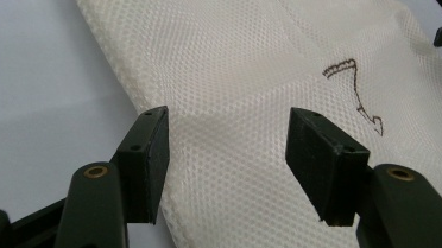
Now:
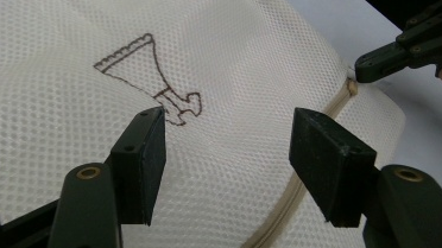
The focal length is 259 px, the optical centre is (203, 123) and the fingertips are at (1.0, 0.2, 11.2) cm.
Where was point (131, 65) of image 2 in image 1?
[339, 81]
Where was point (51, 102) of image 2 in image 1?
[306, 93]
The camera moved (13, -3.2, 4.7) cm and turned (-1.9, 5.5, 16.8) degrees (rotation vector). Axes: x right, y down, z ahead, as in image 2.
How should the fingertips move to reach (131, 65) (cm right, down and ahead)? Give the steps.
Same point in image 1: (339, 81)
Lens distortion: small
With the camera's turn undone = (339, 81) rotated by (1.9, -5.5, -16.8) degrees = (292, 41)
Parallax in x = 292 − 131 = 161 px
Pixels from centre = 292 − 203 = 89 px
Depth = (focal length × move right − pixels from centre × move ahead) ÷ parallax = (259 × 13 − 89 × 4.7) ÷ 161 = (3367 − 418.3) ÷ 161 = 2948.7 ÷ 161 = 18.3 cm
Right of the camera = (x − centre x) × depth ÷ focal length = (131 − 203) × 18.3 ÷ 259 = -5.1 cm
Down from the camera = (y − centre y) × depth ÷ focal length = (65 − 123) × 18.3 ÷ 259 = -4.1 cm
Offset = (right, down, depth) − fingertips = (-5.1, -4.1, 18.3) − (1.0, 0.2, 11.2) = (-6.1, -4.3, 7.1) cm
If I closed now, would that point be between the fingertips? no
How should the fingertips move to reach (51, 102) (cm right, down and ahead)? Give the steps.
Same point in image 1: (306, 93)
Lens distortion: small
With the camera's turn undone = (306, 93) rotated by (1.9, -5.5, -16.8) degrees = (265, 61)
Parallax in x = 265 − 51 = 214 px
Pixels from centre = 265 − 203 = 62 px
Depth = (focal length × move right − pixels from centre × move ahead) ÷ parallax = (259 × 13 − 62 × 4.7) ÷ 214 = (3367 − 291.4) ÷ 214 = 3075.6 ÷ 214 = 14.4 cm
Right of the camera = (x − centre x) × depth ÷ focal length = (51 − 203) × 14.4 ÷ 259 = -8.5 cm
Down from the camera = (y − centre y) × depth ÷ focal length = (102 − 123) × 14.4 ÷ 259 = -1.2 cm
Offset = (right, down, depth) − fingertips = (-8.5, -1.2, 14.4) − (1.0, 0.2, 11.2) = (-9.5, -1.4, 3.2) cm
If I closed now, would that point be between the fingertips? no
